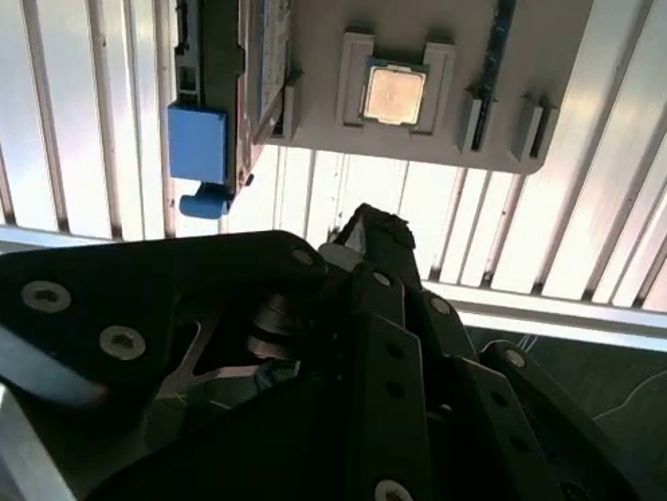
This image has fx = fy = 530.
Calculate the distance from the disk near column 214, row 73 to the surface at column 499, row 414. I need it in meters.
0.148

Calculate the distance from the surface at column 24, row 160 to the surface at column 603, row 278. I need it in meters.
0.427

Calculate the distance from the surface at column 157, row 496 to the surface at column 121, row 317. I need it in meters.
0.028

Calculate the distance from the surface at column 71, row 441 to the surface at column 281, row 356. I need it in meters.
0.050

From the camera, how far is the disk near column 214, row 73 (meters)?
0.186

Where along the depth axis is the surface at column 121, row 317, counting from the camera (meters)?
0.079

